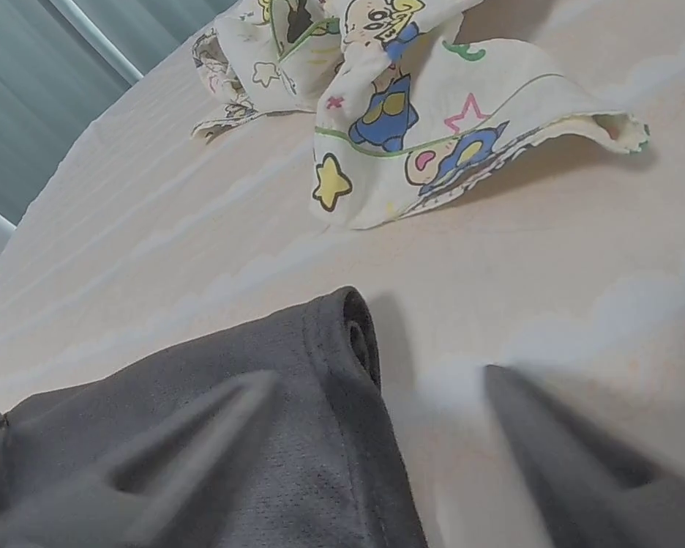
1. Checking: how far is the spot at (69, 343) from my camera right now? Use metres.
Approximately 0.289 m
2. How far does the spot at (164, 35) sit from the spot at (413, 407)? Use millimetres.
Approximately 1698 mm
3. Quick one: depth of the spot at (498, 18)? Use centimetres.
Approximately 18.1 cm
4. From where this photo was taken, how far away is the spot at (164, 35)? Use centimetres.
Approximately 127.0 cm
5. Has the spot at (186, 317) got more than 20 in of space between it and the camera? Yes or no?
No
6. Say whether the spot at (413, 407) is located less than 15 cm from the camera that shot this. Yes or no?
Yes
